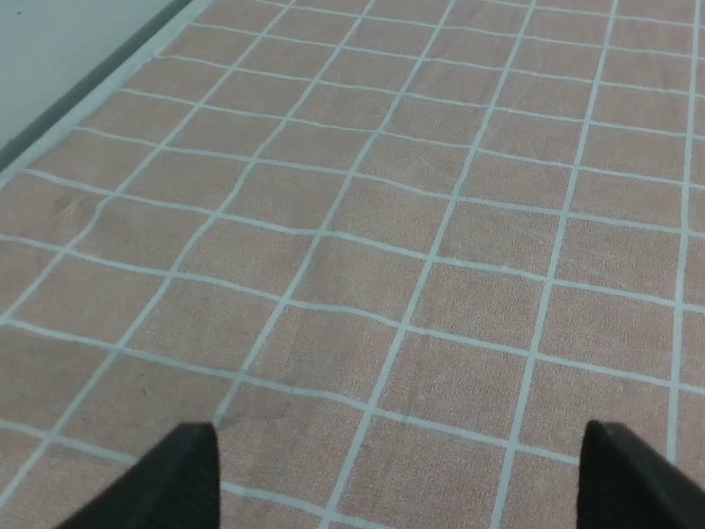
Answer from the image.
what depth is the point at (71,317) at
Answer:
29.8 cm
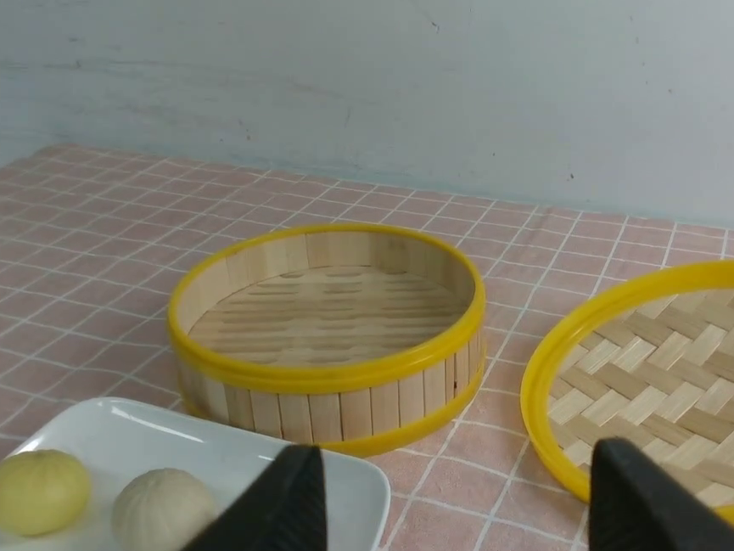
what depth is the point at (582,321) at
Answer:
55.8 cm
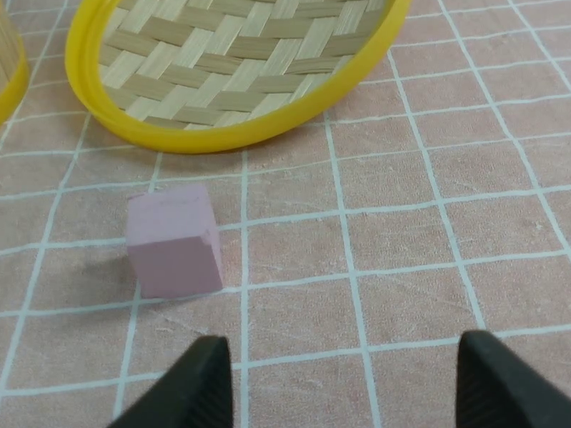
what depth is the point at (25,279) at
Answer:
30.9 cm
